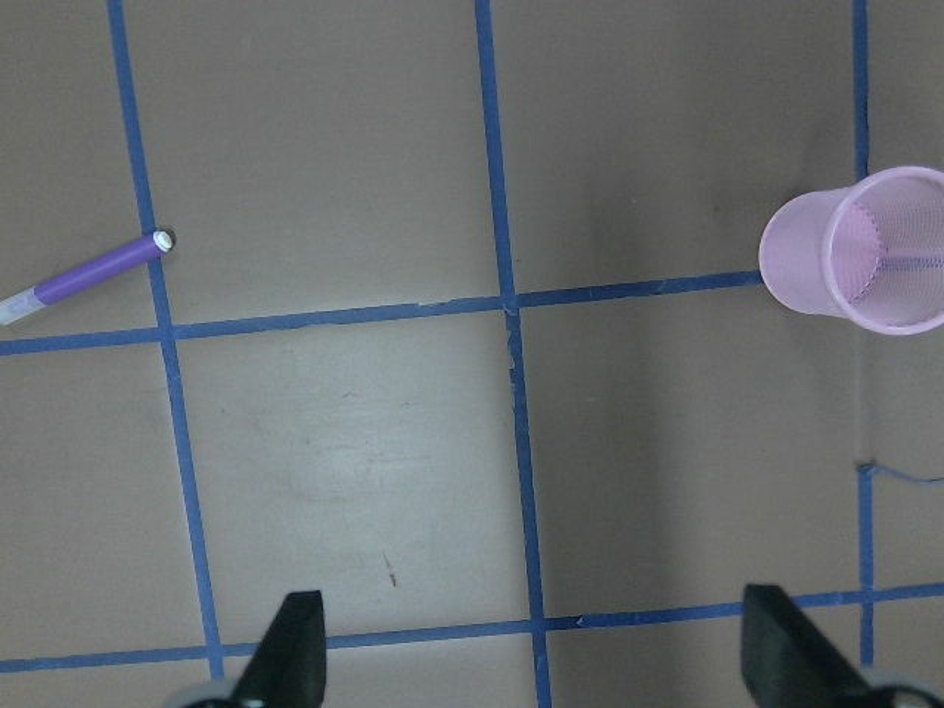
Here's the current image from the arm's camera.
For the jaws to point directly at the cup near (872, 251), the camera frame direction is up.
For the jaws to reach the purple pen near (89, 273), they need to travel 27.5 cm left, 7.9 cm up and 30.7 cm forward.
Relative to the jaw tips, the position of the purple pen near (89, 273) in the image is higher.
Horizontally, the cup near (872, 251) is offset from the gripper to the right.
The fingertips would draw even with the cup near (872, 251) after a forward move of 31.6 cm.
